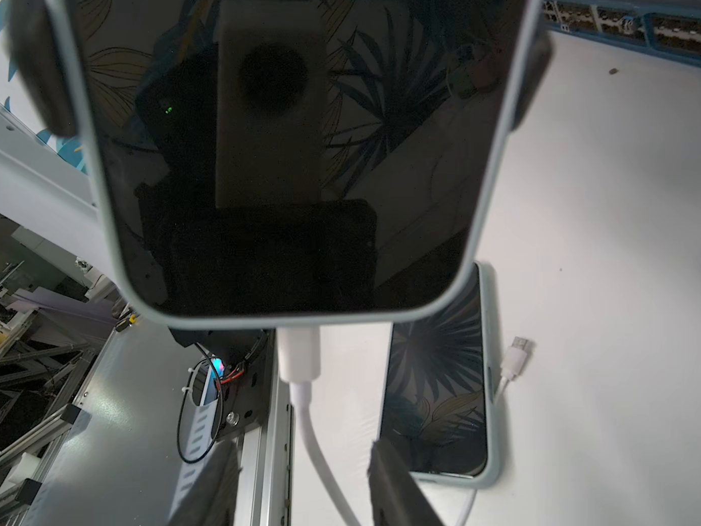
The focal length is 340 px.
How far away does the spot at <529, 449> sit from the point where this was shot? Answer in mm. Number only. 197
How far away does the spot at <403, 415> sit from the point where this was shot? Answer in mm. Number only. 236
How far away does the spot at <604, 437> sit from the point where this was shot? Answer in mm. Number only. 185
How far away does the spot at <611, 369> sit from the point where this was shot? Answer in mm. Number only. 201
